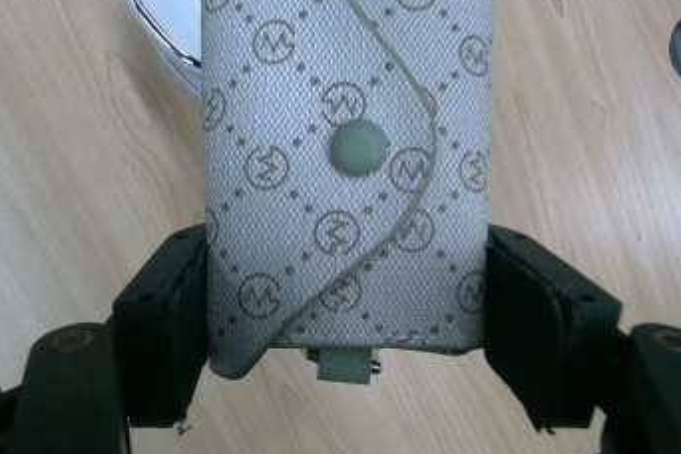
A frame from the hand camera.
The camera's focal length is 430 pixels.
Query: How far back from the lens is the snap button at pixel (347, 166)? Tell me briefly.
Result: Along the camera's viewing axis, the snap button at pixel (347, 166) is 7.9 centimeters out.
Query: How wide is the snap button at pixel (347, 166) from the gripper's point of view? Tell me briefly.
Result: For the snap button at pixel (347, 166), the width is 1.1 centimeters.
